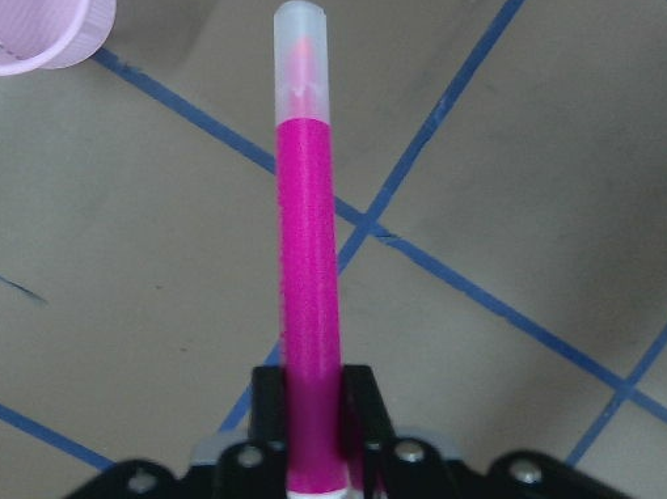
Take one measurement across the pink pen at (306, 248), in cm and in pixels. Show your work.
Real span ≈ 1.4 cm
Opposite edges: (280, 249), (335, 247)
Span in pixels = √((335 - 280)² + (249 - 247)²) = 55 px
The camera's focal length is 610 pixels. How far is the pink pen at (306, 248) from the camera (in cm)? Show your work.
Distance from the camera = focal length · real span / span in pixels = 610 · 1.4 / 55 = 15.5 cm
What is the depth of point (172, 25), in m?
0.373
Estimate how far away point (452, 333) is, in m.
0.428
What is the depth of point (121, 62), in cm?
37.4
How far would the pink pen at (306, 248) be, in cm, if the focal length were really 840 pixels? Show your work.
Distance from the camera = focal length · real span / span in pixels = 840 · 1.4 / 55 = 21.4 cm
